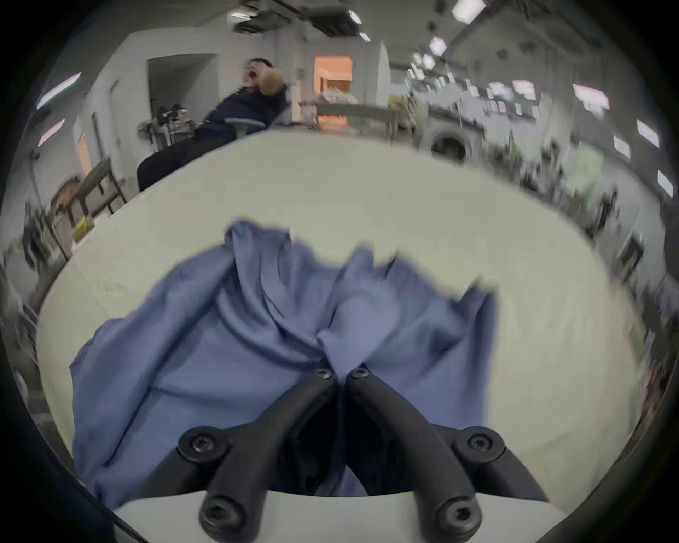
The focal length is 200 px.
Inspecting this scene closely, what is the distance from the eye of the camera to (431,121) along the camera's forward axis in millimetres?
1335

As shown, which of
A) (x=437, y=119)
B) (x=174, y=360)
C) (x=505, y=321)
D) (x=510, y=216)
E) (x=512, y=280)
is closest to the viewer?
(x=174, y=360)

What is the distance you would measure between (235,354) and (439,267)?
0.252 m

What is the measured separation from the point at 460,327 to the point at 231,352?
21.2cm

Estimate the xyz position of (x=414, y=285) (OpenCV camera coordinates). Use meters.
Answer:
(0.074, 0.014, 0.191)

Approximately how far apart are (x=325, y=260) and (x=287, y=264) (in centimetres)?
5.8

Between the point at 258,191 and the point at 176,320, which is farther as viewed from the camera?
the point at 258,191

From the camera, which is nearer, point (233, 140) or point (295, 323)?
point (295, 323)

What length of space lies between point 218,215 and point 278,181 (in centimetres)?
14.9

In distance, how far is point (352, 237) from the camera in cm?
26.6

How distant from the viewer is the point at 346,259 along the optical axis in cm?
23.6

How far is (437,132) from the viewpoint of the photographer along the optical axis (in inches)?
54.73

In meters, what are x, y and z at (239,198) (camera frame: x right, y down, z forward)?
(-0.184, -0.135, 0.322)

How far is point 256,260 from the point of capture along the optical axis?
183 millimetres

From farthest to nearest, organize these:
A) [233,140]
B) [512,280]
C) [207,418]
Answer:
[233,140] > [512,280] > [207,418]

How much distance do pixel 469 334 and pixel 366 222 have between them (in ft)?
0.677

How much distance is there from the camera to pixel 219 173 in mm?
412

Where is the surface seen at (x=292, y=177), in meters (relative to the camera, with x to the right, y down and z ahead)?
(-0.100, -0.201, 0.390)

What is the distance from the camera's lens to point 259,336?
14.8 centimetres

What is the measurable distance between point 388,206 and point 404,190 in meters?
0.101

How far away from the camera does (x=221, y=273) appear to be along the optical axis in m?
0.174

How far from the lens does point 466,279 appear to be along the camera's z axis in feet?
0.766
